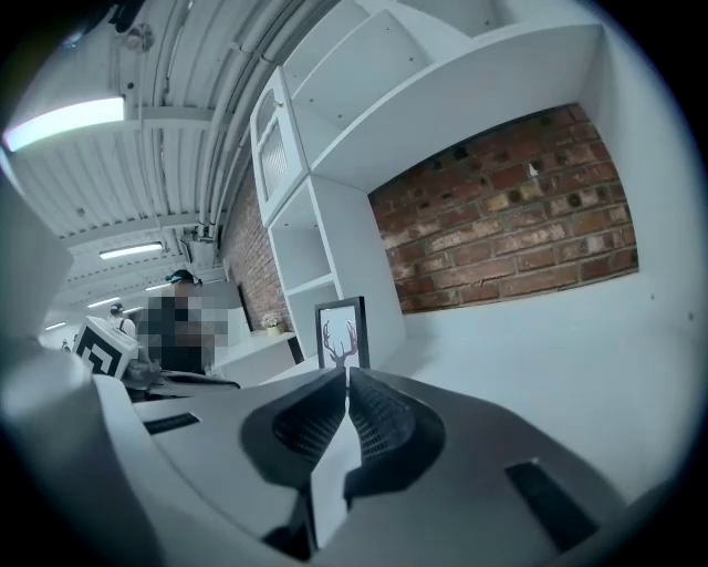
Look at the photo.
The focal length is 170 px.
Give the 3D distance separating the spot at pixel (220, 277) and the spot at pixel (322, 347). 3.234 m
Tell me how far into the scene the spot at pixel (401, 274) sits, measured from the camera. 0.585 m
I want to know how far the spot at pixel (361, 341) is from the camera. 0.293 m
What's farther from the viewpoint: the spot at pixel (220, 277) or the spot at pixel (322, 347)? the spot at pixel (220, 277)
From the spot at pixel (401, 274), how far is the spot at pixel (333, 348)? 0.367 m
From where this photo was taken, how far away is the spot at pixel (468, 343)? 0.352 m
How far off is the spot at pixel (333, 348) from whoever took this picture? 0.354 m
